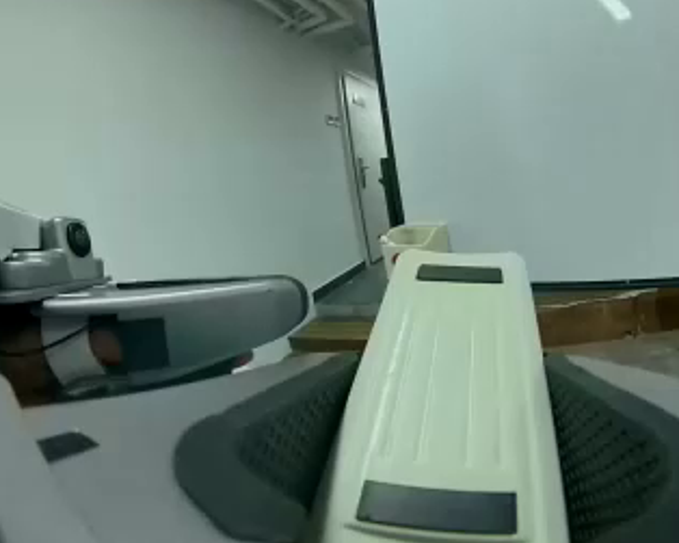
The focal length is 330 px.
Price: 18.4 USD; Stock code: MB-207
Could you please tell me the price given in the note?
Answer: 18.4 USD
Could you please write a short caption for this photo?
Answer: A gripper holds a pale ribbed object in front of a large white board.
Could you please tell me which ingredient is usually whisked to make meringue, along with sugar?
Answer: Egg whites
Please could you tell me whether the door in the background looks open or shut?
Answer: It looks shut.
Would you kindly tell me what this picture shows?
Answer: A close-up view from a gripper shows a cream ribbed object with dark strips between two dark textured pads, with a large pale board, a plain wall and a door behind it.
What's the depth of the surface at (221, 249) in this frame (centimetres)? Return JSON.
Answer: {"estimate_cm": 208.6}
